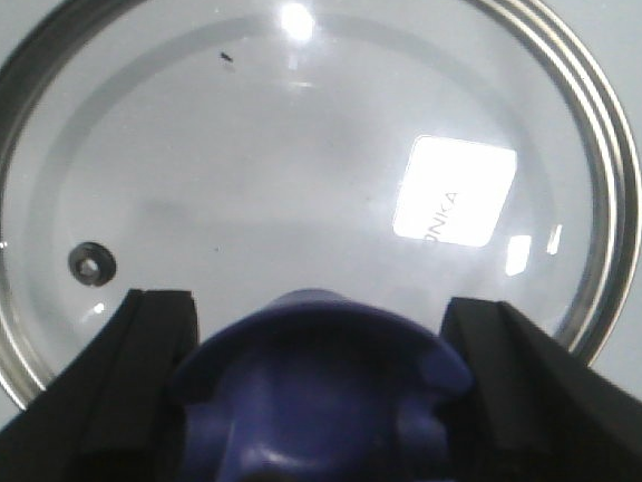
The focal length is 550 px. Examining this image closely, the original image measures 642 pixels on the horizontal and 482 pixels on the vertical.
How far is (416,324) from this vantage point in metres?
0.090

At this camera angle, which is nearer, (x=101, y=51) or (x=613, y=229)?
(x=101, y=51)

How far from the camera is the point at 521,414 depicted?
0.083 m

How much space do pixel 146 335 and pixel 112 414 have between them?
1.7 cm

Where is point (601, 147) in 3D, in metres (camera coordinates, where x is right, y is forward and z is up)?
(0.072, 0.141, 0.024)

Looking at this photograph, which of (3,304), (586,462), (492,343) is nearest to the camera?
(586,462)

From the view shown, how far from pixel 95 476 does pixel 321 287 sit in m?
0.091

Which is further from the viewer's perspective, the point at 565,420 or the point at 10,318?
the point at 10,318

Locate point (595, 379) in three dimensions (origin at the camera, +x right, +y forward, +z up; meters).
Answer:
(0.040, 0.082, -0.020)

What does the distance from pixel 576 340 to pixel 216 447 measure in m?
0.119

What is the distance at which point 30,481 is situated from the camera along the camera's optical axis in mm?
66

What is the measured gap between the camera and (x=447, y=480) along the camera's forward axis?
0.310ft

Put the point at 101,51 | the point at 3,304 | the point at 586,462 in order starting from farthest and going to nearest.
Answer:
the point at 3,304 → the point at 101,51 → the point at 586,462

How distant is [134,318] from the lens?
95 millimetres

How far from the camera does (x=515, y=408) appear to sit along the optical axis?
0.084 meters

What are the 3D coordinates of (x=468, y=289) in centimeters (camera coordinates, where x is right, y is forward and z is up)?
(4.3, 16.2, -1.4)

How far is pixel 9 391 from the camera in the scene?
0.153 meters

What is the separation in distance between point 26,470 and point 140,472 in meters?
0.014

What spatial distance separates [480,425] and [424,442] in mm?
16

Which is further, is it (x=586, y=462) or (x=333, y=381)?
(x=333, y=381)

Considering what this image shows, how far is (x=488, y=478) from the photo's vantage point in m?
0.082

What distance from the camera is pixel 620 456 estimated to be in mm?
69
